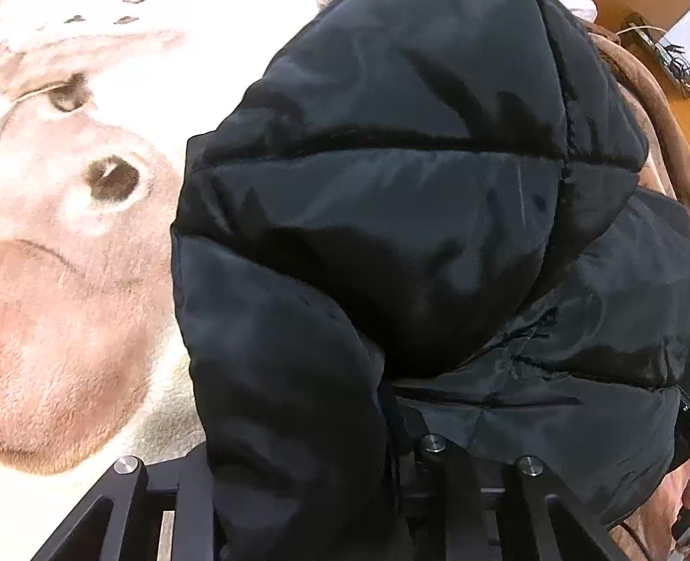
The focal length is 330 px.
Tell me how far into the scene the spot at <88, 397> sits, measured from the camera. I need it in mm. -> 114 millimetres
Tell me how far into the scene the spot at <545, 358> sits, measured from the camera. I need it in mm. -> 145 millimetres
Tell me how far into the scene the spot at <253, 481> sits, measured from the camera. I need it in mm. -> 61 millimetres
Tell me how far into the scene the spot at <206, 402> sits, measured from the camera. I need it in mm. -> 69 millimetres
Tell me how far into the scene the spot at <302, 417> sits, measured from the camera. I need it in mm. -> 67 millimetres
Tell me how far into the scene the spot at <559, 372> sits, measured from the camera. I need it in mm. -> 144 millimetres
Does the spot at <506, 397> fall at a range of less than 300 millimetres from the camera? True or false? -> true
